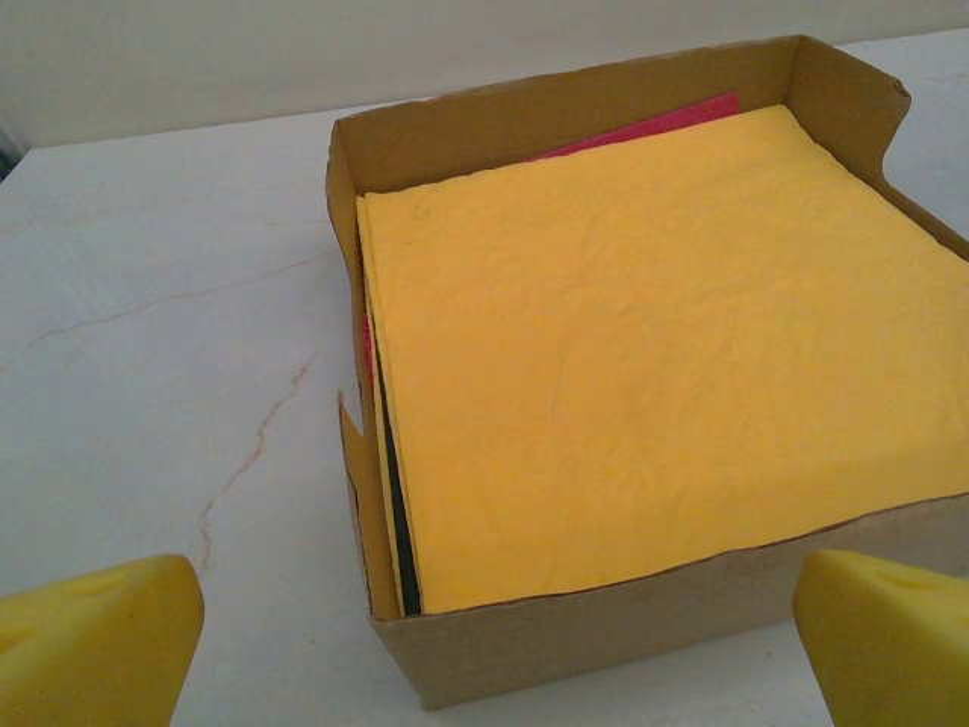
Query: Can you confirm the jaws are lined up with the brown cardboard napkin box seen at (489,650) to within 5 cm? (yes/no)
Result: yes
Query: Find the depth of the brown cardboard napkin box seen at (489,650). Round it.
Result: The camera is 12 cm from the brown cardboard napkin box seen at (489,650).
